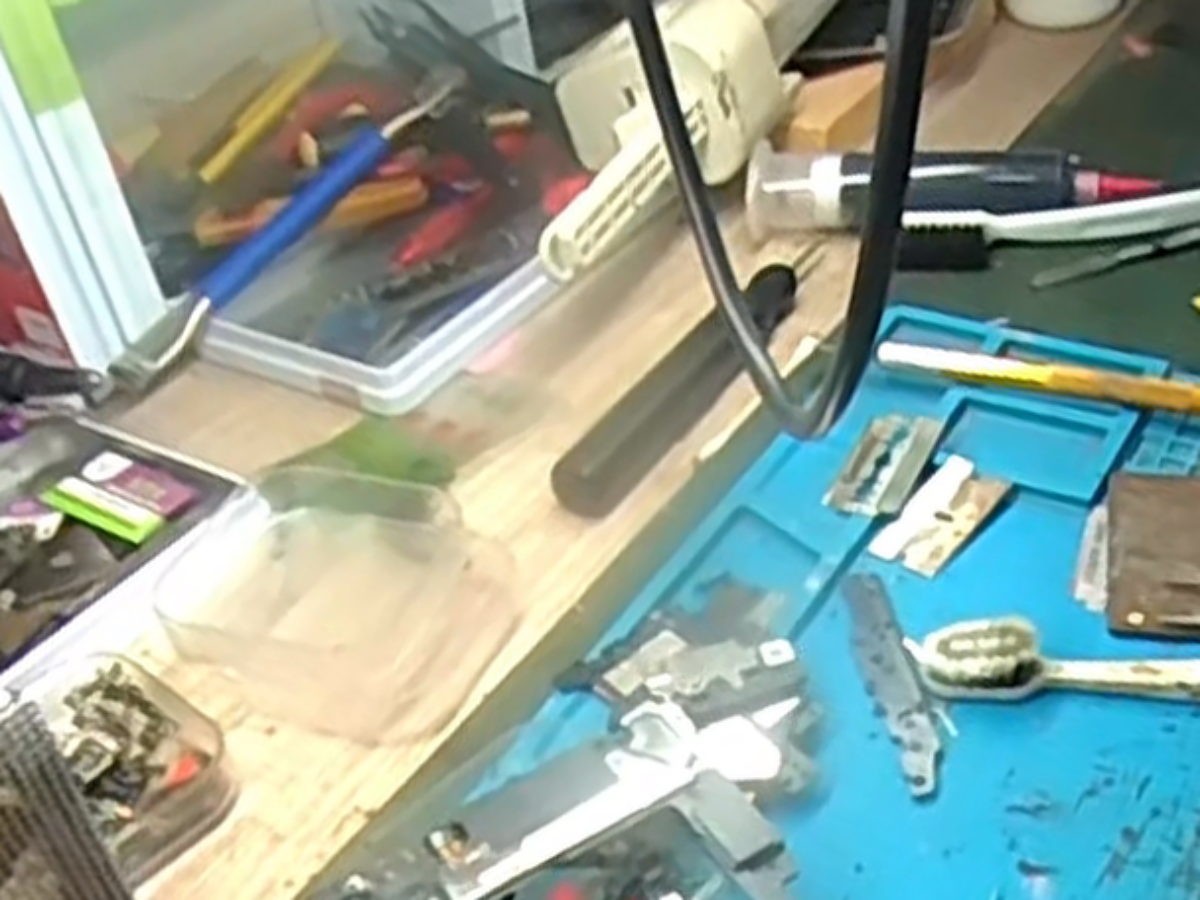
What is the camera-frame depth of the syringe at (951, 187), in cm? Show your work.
Opposite edges: (746, 190), (1158, 190)
Physical size across the view ≈ 13.9 cm
Apparent size = 1158 − 746 = 412 px
Focal length ≈ 1470 px
Depth = focal length × physical size / apparent size = 1470 × 13.9 / 412 = 49.6 cm
